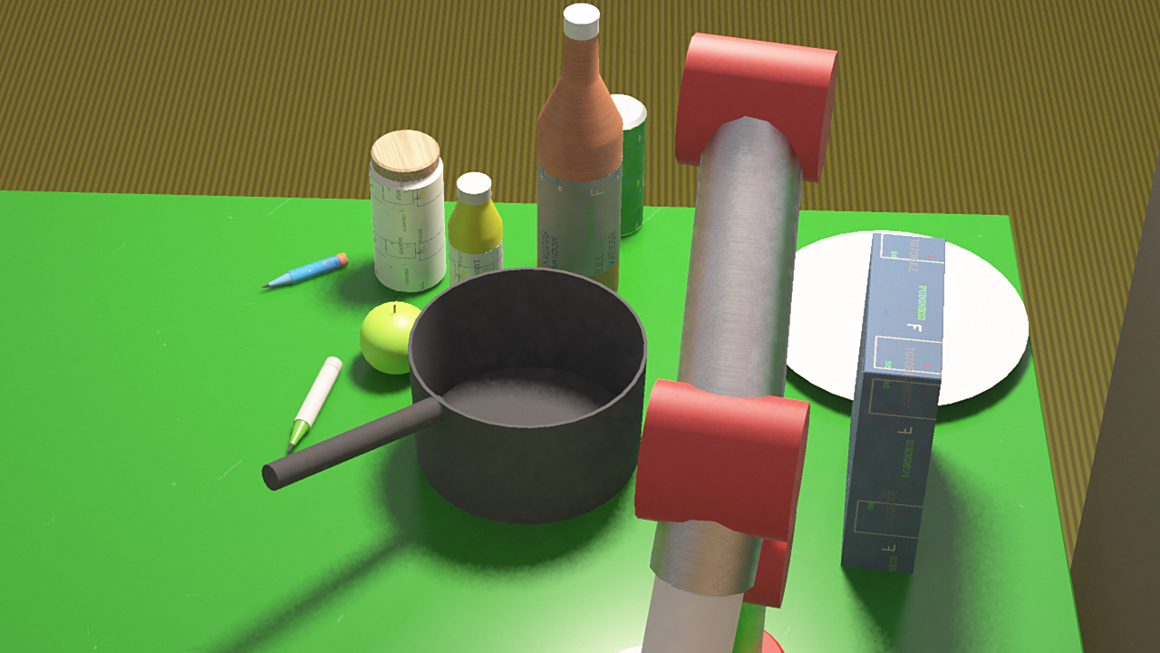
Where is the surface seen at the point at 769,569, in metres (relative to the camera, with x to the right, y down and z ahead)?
(0.136, 0.174, 1.741)

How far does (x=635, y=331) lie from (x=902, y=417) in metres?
0.278

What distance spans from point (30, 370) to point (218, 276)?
0.662ft

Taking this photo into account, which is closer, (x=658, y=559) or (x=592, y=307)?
(x=658, y=559)

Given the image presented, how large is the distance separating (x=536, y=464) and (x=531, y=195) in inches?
69.83

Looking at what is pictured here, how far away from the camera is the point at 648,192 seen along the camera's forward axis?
12.251 ft

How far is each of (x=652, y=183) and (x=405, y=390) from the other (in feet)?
5.402

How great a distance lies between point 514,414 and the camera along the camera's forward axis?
6.965 feet

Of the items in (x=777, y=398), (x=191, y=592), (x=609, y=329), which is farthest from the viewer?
(x=609, y=329)

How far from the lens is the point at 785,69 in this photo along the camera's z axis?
1.447 m

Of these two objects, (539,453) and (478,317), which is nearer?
(539,453)

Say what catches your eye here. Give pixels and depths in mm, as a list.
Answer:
- jar (408,210): 2177 mm
- box (894,402): 1869 mm

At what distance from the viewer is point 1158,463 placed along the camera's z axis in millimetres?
2272

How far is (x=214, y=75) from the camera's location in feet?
12.958

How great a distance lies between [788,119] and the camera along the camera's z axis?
1441mm

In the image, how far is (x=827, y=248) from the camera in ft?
7.476

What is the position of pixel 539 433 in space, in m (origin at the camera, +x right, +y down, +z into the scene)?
(-0.032, 0.086, 1.956)

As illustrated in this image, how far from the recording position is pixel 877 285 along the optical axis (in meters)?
1.929
